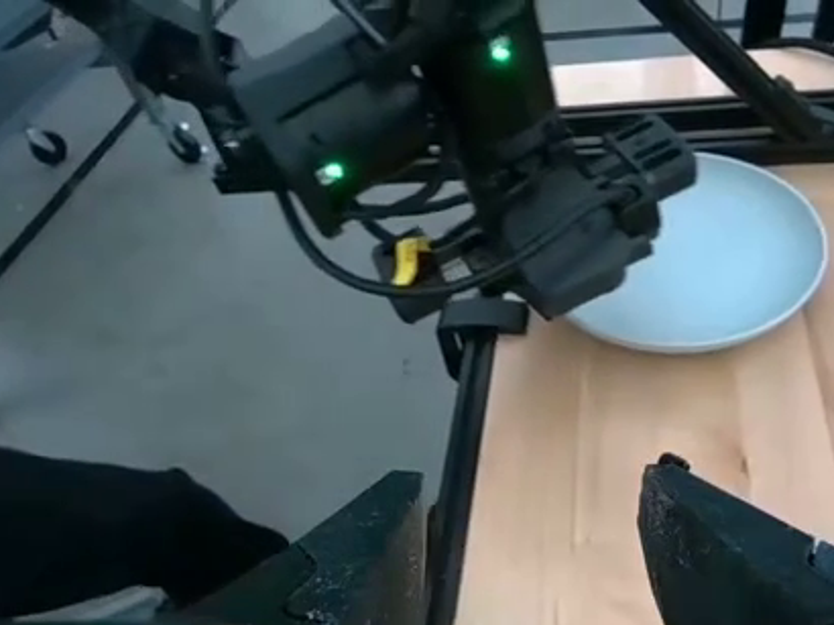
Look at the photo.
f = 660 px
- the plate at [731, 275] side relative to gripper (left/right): right
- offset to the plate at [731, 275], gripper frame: right: 15.9 cm / down: 4.0 cm / forward: 34.1 cm
